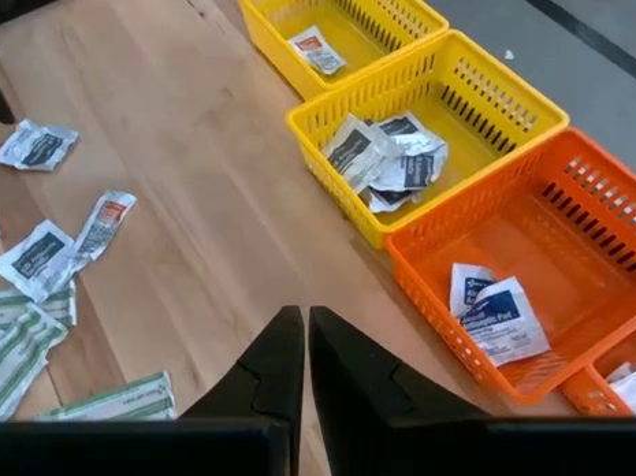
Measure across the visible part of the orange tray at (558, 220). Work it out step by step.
Physical span ≈ 11.7 cm
Edges: (489, 173), (613, 345)
Span in pixels = √((613 - 489)² + (345 - 173)²) = 212 px
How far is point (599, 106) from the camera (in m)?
1.467
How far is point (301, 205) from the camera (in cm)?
33.7
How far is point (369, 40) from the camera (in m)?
0.402
